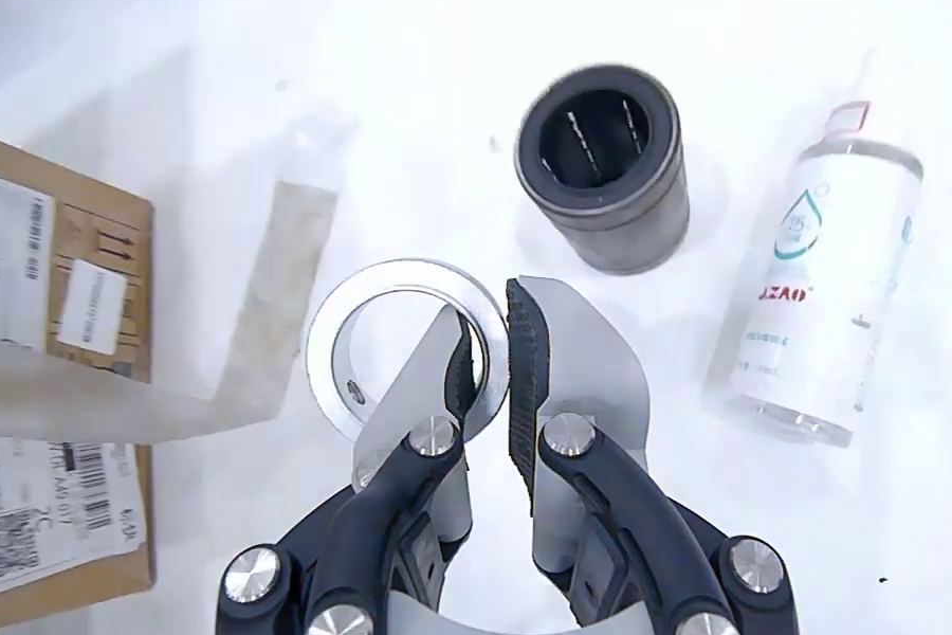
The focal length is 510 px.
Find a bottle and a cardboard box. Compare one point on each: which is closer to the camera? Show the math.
Bottle: at (818, 315), depth ~ 15.0 cm
Cardboard box: at (103, 227), depth ~ 27.7 cm
Depths: 15.0 < 27.7
Closer: bottle
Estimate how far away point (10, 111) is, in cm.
43.3
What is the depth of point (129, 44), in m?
0.383
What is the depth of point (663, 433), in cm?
19.6
